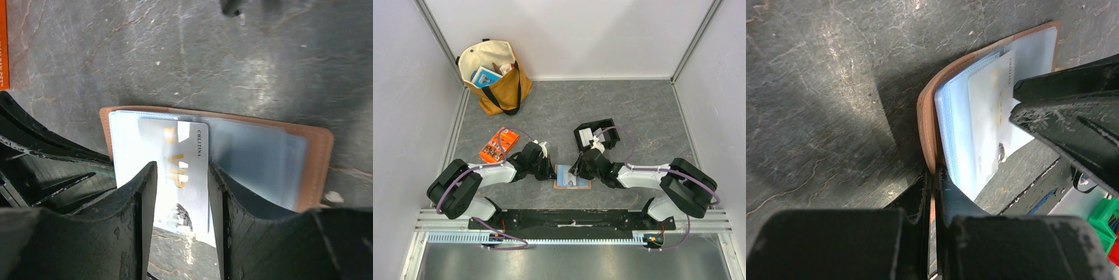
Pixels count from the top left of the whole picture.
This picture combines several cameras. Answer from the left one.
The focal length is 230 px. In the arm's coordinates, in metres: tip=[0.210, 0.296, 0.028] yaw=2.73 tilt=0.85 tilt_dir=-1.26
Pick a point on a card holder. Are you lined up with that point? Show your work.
Card holder: at (262, 149)
Going straight down, the gripper lands at: (192, 162)
Gap right in the image ≈ 0.046 m
Gap up in the image ≈ 0.018 m
Image right, in the arm's axes = (cos(yaw), sin(yaw)) = (cos(2.73), sin(2.73)) = (-0.916, 0.400)
Image up, in the arm's axes = (-sin(yaw), cos(yaw)) = (-0.400, -0.916)
Move = gap right × image right + gap up × image up = 0.046 × (-0.916, 0.400) + 0.018 × (-0.400, -0.916) = (-0.049, 0.002) m
Goal = tip + move = (0.210, 0.296) + (-0.049, 0.002) = (0.161, 0.298) m
Distance to move = √((-0.049)² + 0.002²) = 0.049 m
Lined up (within 0.02 m)? 0.049 ≥ 0.02, so no
